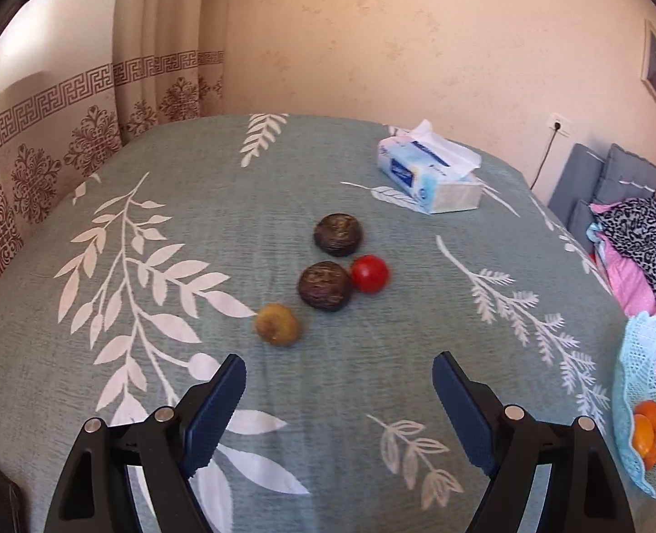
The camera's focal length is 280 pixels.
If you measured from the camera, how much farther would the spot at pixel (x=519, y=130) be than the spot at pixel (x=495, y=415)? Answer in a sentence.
It's 89.8cm deeper.
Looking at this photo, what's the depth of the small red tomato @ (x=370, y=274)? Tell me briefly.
Depth: 20.4cm.
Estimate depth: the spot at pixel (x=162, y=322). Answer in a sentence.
It's 17.2cm away.
